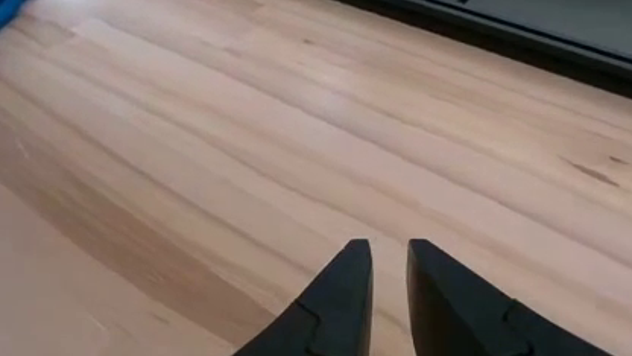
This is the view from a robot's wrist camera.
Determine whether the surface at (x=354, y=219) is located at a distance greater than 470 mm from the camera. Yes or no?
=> no
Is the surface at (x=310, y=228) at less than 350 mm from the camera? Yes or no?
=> yes
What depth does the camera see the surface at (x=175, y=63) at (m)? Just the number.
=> 0.356
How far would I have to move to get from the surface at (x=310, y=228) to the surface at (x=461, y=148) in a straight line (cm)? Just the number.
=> 10.4
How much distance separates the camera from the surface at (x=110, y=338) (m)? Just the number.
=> 0.214
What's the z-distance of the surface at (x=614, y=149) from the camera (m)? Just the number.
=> 0.278
